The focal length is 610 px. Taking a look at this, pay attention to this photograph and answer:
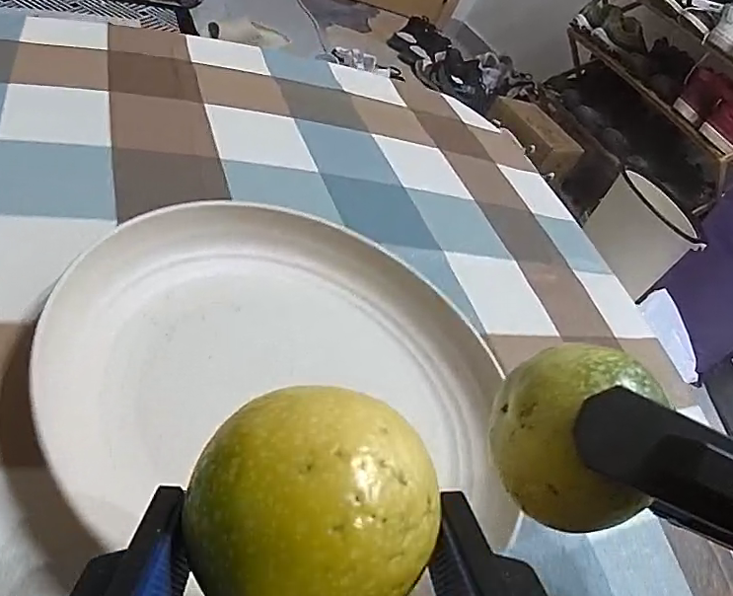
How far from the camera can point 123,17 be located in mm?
1542

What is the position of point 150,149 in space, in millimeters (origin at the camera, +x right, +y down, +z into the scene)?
(-139, -100, 373)

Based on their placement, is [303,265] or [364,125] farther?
[364,125]

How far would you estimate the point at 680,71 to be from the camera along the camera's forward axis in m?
1.612

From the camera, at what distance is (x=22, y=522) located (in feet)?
0.613

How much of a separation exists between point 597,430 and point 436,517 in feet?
0.212

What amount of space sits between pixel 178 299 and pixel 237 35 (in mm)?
1530

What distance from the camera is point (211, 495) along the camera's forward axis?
0.103m

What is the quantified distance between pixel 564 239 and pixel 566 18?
89.84 inches

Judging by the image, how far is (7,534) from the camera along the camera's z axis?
18.1 centimetres

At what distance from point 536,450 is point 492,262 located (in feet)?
0.983

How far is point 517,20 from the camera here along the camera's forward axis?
264.7 centimetres

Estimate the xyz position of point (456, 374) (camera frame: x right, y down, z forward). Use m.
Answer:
(0.049, 0.041, 0.324)

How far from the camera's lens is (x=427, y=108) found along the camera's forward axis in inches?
24.68

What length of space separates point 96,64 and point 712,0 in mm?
1748

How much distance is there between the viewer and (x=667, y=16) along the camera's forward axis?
1.522m

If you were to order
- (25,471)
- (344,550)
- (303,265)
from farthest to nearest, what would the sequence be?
(303,265)
(25,471)
(344,550)

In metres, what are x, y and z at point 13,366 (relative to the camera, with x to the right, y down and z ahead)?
(-0.151, 0.027, 0.229)

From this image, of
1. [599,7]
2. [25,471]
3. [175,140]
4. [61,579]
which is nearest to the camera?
[61,579]

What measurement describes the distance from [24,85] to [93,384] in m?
0.265

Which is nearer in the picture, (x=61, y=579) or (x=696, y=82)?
(x=61, y=579)

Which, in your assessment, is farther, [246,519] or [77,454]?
[77,454]

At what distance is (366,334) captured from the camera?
0.328 m
